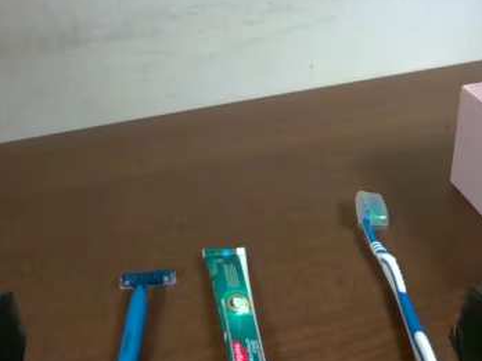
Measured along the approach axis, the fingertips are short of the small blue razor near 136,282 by 19 centimeters.
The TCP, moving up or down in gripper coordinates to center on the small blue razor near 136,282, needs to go 17 centimeters down.
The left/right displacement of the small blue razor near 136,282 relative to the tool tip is 8 centimeters left.
